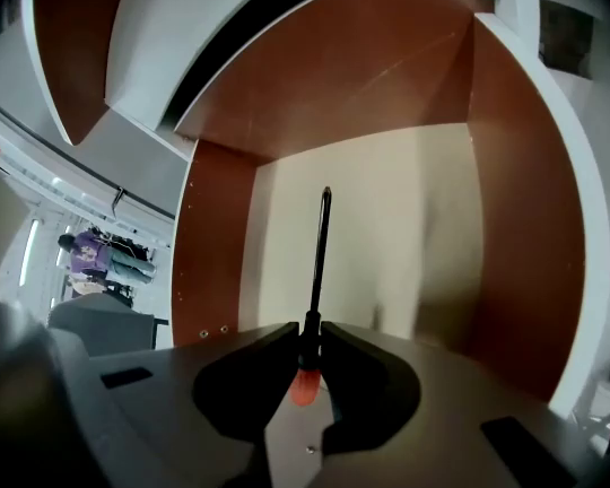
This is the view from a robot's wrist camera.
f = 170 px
Between the spot at pixel [201, 146] and the spot at pixel [439, 118], the one more in the foreground is the spot at pixel [439, 118].
The distance of the spot at pixel [391, 120] from the spot at pixel [439, 118] is about 4.3 cm.
Between the spot at pixel [455, 324] and the spot at pixel [391, 120], the one that lies farther from the camera is the spot at pixel [391, 120].
The camera sees the spot at pixel [451, 340] at a depth of 9.3 cm.
The segment joining the spot at pixel [415, 270] and the spot at pixel [201, 146] has a length of 26.6 cm.
The spot at pixel [447, 159] appears at a camera distance of 10.4 cm.
